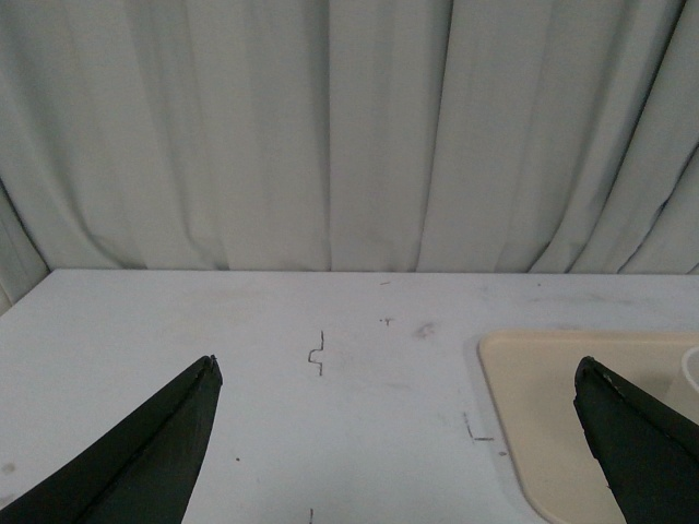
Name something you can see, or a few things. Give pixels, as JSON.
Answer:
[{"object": "plate", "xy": [546, 405]}]

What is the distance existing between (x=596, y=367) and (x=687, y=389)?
1.053ft

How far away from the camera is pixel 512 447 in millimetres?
370

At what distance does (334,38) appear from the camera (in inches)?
17.00

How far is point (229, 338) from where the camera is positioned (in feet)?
1.636

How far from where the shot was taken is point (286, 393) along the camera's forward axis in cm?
42.9

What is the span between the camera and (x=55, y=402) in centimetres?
42.0

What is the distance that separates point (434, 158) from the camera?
0.505 m

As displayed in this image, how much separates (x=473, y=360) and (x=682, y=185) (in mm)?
351

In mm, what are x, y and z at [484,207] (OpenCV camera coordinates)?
(170, -76, 548)

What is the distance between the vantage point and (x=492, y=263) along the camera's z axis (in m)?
0.609

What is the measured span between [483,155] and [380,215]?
0.142m

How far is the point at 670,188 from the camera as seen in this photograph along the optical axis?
536mm

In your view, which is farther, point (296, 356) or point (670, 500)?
point (296, 356)

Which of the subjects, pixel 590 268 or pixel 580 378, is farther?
pixel 590 268

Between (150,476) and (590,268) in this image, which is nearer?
(150,476)

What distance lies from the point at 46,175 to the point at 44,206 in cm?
5.3

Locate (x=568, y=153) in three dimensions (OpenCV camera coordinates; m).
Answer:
(0.261, -0.137, 0.515)
